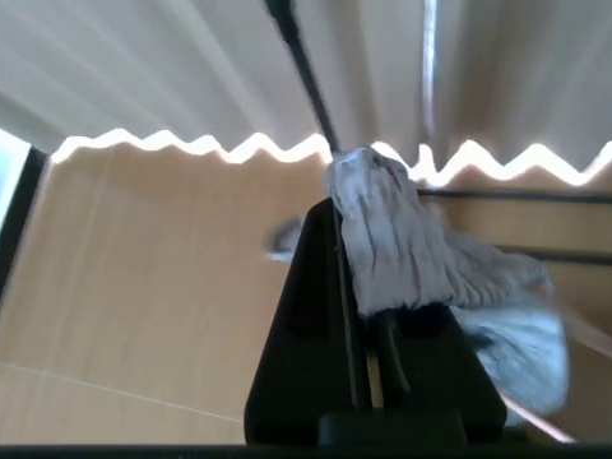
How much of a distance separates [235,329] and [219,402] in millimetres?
210

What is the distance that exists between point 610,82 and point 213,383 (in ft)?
3.979

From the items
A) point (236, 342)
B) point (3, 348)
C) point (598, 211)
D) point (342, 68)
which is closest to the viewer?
point (342, 68)

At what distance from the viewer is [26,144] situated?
1.551m

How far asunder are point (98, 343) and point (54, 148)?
0.741 m

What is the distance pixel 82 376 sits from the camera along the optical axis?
1375 millimetres

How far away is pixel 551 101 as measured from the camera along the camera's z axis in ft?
2.777

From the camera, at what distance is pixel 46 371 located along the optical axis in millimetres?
1417

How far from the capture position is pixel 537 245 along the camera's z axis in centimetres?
106.8

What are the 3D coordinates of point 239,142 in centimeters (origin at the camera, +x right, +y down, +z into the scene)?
(-21.1, -28.0, 134.2)

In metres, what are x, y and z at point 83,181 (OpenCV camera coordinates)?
(-0.831, -0.180, 1.588)

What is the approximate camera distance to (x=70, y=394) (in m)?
1.369

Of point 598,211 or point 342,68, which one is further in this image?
point 598,211

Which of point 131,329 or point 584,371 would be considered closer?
point 584,371

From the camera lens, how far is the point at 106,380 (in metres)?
1.345

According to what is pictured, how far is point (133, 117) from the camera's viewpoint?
1267mm

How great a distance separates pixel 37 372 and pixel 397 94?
1443 millimetres

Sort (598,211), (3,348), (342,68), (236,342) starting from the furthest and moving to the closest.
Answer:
(3,348) → (236,342) → (598,211) → (342,68)

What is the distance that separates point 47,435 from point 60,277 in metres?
0.513

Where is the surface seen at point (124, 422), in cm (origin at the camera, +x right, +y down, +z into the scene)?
(-55.3, 59.1, 129.0)

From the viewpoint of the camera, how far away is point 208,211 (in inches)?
54.82

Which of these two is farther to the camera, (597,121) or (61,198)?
(61,198)

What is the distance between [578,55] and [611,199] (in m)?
0.504
